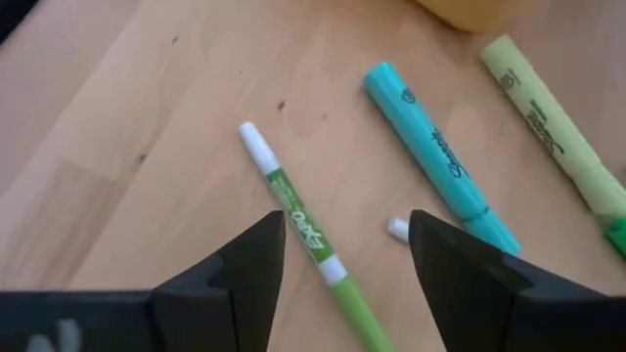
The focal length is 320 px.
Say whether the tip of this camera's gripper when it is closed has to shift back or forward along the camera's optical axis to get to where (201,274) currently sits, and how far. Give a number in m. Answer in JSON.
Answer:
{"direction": "back", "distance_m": 0.047}

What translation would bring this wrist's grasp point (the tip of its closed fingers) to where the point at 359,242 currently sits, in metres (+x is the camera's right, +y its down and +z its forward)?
(0.015, 0.018, 0.062)

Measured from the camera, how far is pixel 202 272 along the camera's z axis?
63mm

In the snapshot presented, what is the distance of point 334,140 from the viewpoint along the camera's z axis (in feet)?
0.58

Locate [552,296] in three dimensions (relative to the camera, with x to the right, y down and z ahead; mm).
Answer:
(43, 22, 56)

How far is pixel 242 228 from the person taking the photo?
161 mm

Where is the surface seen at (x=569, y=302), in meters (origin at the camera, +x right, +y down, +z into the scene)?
(0.039, 0.019, 0.048)

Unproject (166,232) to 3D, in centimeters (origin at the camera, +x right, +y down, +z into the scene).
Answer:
(-7.2, 2.8, 15.7)

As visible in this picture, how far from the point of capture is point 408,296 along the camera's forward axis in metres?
0.17

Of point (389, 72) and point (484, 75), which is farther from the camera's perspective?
point (484, 75)

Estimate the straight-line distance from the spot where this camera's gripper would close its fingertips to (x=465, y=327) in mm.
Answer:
46

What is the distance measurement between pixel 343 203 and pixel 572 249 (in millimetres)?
140

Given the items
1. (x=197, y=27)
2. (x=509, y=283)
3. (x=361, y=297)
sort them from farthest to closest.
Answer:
(x=197, y=27) > (x=361, y=297) > (x=509, y=283)

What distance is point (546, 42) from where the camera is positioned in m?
0.21

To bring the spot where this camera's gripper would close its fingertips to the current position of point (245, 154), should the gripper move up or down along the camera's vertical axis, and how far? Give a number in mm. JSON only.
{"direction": "up", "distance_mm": 30}

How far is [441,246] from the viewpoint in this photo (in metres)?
0.08

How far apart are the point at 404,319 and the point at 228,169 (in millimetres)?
122

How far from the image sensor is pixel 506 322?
6.1 centimetres

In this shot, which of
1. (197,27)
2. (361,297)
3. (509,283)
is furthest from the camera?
(197,27)

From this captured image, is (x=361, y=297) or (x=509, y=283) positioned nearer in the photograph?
(x=509, y=283)

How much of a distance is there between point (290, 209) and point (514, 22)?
19.8 cm

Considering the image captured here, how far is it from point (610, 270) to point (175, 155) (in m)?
0.26

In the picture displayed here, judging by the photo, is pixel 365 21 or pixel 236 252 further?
pixel 365 21

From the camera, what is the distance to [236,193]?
0.550 ft

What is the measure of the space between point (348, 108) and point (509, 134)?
10.2cm

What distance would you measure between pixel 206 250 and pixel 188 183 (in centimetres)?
3.6

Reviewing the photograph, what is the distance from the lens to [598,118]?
0.20 m
